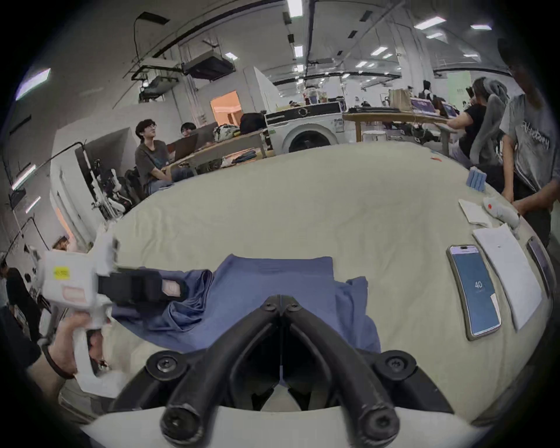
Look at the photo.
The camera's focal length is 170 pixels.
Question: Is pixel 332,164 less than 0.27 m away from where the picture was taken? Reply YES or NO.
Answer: NO.

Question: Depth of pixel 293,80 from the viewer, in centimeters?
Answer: About 565.5 cm.

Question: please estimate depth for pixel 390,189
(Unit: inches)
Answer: About 13.8 in.

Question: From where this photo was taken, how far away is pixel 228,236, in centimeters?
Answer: About 34.9 cm.

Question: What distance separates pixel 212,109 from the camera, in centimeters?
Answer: About 494.5 cm.

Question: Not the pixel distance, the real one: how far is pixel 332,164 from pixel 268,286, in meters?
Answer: About 0.548 m.

